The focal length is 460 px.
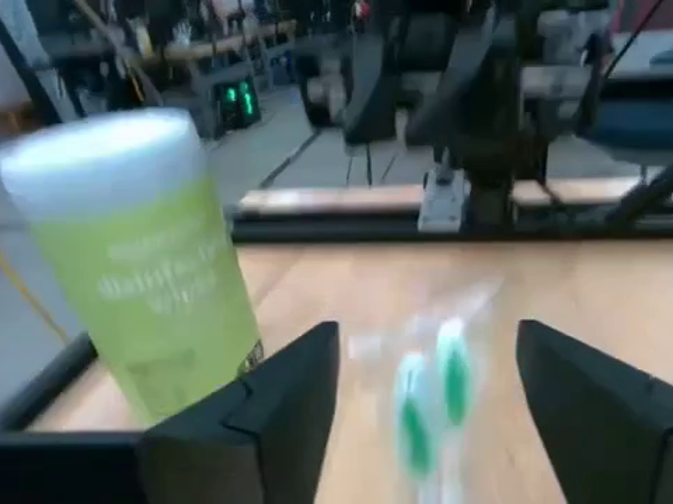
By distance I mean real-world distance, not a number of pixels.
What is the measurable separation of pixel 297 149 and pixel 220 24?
1798 millimetres

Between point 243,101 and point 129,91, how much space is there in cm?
101.9

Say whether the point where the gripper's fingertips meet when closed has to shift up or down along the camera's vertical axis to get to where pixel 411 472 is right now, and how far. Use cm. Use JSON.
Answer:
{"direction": "down", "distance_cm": 11.9}

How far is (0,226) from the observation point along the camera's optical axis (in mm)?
3376

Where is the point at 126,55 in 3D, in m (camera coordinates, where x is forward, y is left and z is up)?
(4.233, 1.846, 1.751)

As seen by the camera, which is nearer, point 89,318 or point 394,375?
point 89,318

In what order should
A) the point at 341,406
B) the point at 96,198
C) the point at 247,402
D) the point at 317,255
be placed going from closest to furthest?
the point at 247,402, the point at 96,198, the point at 341,406, the point at 317,255

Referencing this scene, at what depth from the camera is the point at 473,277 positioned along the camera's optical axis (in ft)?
1.472

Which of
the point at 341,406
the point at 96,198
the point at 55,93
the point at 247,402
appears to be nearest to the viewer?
the point at 247,402

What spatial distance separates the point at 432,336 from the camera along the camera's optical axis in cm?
38.5

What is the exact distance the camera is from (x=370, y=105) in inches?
9.05

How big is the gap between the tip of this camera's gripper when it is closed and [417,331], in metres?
0.297

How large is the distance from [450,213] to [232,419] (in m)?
0.495

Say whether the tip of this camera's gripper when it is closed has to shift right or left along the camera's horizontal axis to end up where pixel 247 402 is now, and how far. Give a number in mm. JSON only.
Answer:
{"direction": "left", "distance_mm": 34}

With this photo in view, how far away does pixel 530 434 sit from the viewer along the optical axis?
28.5 centimetres

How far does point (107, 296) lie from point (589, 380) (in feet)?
0.866

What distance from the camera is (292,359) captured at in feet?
0.274

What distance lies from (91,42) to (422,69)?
15.573 ft

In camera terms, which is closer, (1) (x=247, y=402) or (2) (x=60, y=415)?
(1) (x=247, y=402)

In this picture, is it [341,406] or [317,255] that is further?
[317,255]

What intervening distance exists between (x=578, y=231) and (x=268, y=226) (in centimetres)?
37.3

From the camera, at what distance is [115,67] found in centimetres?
430.5

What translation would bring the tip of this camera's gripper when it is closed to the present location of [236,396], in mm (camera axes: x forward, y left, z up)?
(-38, 37, -2)

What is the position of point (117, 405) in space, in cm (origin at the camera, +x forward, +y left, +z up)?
(38.4, 17.6, -12.4)

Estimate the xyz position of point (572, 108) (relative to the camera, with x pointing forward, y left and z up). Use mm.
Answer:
(234, -128, 78)

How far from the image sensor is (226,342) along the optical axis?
319mm

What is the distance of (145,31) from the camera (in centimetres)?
425.2
